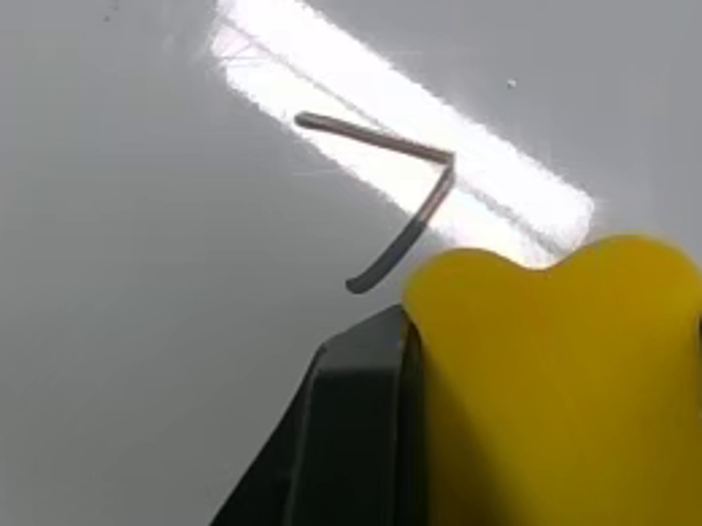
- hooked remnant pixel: (446, 163)
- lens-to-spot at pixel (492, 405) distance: 93 mm
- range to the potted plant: not in this picture
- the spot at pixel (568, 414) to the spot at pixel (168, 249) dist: 63 mm
